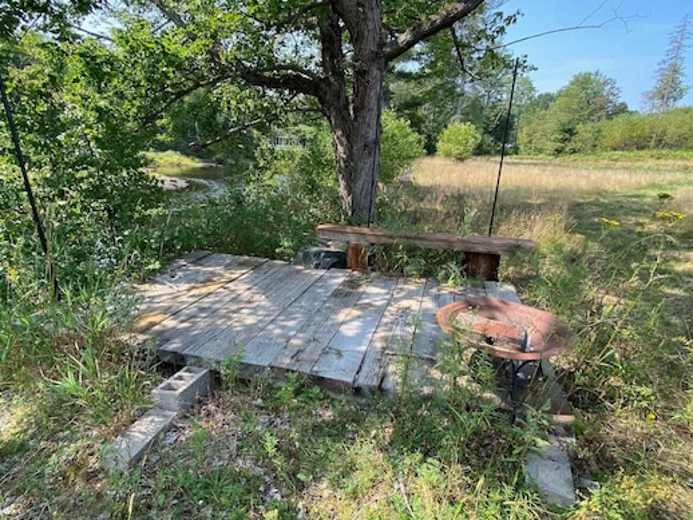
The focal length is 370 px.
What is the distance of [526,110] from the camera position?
50.2 meters

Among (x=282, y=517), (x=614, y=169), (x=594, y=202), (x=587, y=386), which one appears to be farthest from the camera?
(x=614, y=169)

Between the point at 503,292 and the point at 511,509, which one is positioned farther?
the point at 503,292

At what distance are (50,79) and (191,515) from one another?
3839 mm

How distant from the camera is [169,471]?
64.5 inches

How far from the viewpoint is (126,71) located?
412 cm

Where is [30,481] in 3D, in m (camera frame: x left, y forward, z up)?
(1.40, 1.57, -0.98)

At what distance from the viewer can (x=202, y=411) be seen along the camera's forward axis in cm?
206

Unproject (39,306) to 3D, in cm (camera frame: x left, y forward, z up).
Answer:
(201, 232, -30)

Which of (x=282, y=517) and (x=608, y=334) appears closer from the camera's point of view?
(x=282, y=517)

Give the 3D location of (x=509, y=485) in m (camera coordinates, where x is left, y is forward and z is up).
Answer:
(-0.70, 1.67, -0.98)

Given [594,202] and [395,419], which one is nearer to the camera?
[395,419]

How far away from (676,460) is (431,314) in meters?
1.52

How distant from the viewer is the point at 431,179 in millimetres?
12900

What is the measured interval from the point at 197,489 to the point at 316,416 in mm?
705

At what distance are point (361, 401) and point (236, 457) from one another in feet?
2.49

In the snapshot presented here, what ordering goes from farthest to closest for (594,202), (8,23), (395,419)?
(594,202)
(8,23)
(395,419)

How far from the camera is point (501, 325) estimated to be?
2062 millimetres

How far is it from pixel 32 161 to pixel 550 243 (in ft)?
17.8

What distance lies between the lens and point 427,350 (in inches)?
99.0

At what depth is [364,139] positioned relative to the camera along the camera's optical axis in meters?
4.62

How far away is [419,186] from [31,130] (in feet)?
28.9

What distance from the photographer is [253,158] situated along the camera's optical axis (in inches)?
254
